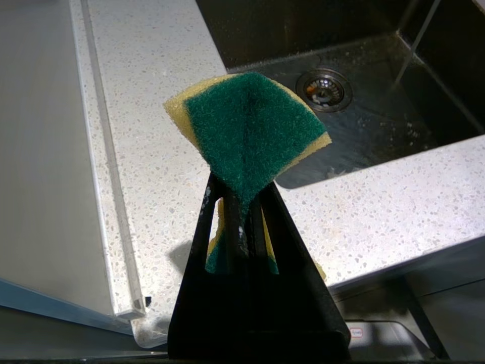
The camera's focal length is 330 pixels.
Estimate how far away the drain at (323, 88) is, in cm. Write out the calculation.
Real span ≈ 11.3 cm
Edge pixels: (307, 72), (343, 108)
Span in the image = √((343 - 307)² + (108 - 72)²) = 51 px
Distance = focal length · real span / span in the image = 330 · 11.3 / 51 = 73.1 cm
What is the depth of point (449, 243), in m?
0.294
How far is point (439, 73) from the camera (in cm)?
69.2
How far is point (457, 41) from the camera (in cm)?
64.3
